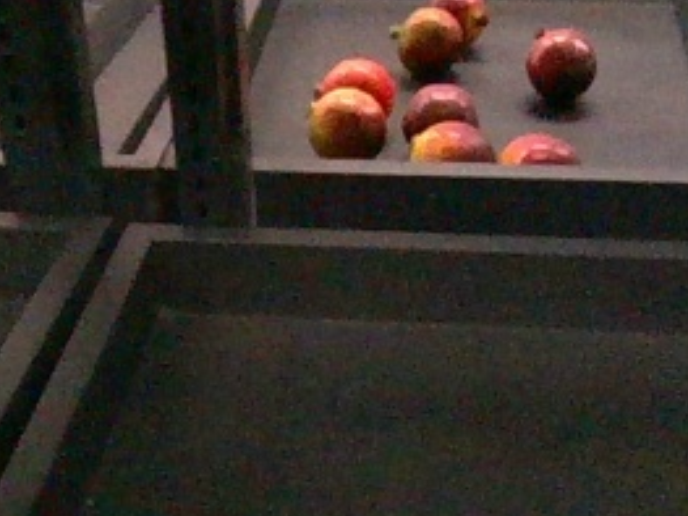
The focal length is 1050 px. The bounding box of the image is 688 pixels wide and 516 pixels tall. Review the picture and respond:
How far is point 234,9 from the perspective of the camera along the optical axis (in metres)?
0.809

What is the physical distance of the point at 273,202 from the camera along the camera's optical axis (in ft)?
3.038

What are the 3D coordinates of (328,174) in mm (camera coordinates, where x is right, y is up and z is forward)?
(-14, 72, 910)

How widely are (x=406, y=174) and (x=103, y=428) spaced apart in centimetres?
35.1

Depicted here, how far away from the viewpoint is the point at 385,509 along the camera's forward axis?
67.2 centimetres

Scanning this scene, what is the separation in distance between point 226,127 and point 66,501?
343mm

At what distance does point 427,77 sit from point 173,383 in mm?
645

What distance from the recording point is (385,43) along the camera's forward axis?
1.382 meters

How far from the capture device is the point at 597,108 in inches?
46.91

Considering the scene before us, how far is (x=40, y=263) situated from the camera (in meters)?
0.858

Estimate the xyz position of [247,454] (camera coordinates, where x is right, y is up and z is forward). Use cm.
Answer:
(-6.7, -13.6, 71.0)

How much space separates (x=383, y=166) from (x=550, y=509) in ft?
1.172

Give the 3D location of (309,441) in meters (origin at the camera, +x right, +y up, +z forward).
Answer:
(-0.024, -0.129, 0.724)

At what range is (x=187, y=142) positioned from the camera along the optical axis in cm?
86.1

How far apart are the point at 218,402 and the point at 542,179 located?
34.1 cm

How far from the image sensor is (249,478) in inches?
27.16

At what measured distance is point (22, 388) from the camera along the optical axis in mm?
677
